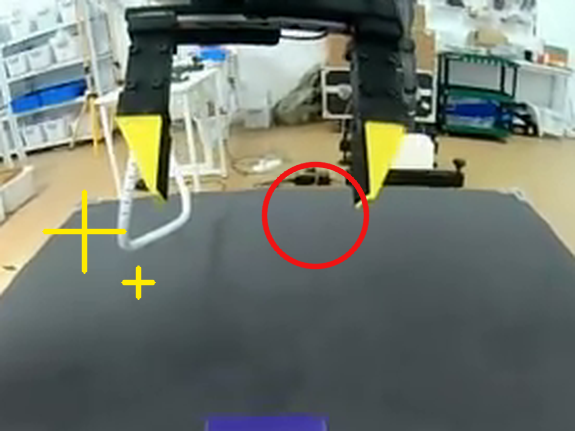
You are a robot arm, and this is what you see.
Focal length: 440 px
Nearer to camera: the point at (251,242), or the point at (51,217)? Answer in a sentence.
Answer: Out of the point at (251,242) and the point at (51,217), closest to the camera is the point at (251,242).
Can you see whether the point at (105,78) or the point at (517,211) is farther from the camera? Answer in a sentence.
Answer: Between the point at (105,78) and the point at (517,211), the one lying at greater depth is the point at (105,78).
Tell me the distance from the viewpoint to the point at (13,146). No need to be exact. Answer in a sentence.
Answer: Looking through the camera, the point at (13,146) is about 397 centimetres away.
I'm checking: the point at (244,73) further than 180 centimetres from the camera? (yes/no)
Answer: yes
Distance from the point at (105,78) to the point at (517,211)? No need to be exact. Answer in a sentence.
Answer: Taking depth into account, the point at (517,211) and the point at (105,78) are 430 centimetres apart.
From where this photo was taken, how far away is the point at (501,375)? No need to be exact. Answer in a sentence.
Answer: The picture puts the point at (501,375) at a depth of 29 centimetres.
